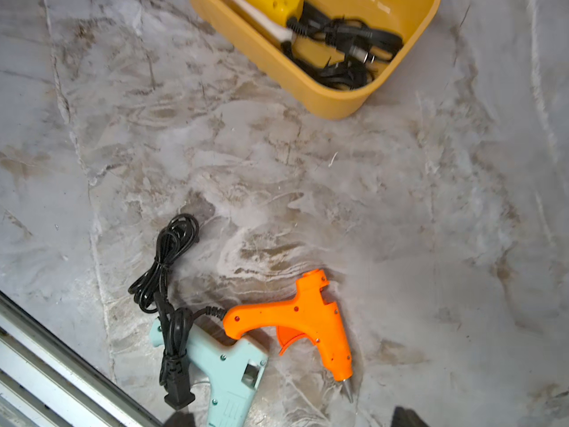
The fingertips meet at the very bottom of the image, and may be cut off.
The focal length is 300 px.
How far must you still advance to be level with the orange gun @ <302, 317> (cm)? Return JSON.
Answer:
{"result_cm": 16.9}
